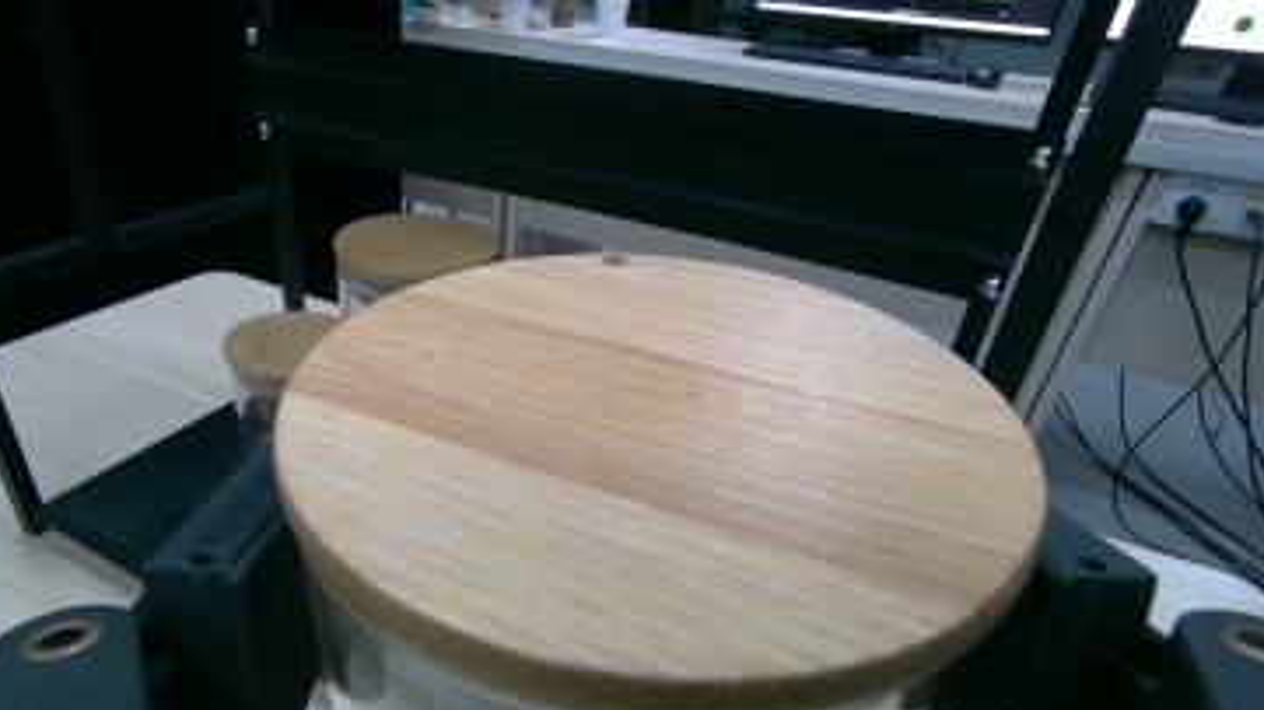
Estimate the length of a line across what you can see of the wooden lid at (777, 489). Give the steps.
Real size ≈ 6.4 cm
Edge pixels: (281, 489), (1045, 489)
Size in pixels = 1045 − 281 = 764 px
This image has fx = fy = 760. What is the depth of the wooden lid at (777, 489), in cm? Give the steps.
Distance = focal length × real size / size in pixels = 760 × 6.4 / 764 = 6.4 cm
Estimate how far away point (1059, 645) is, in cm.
6.8
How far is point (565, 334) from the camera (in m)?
0.083
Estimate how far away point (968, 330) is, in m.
0.316
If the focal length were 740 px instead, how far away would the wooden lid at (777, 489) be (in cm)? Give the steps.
Distance = focal length × real size / size in pixels = 740 × 6.4 / 764 = 6.2 cm
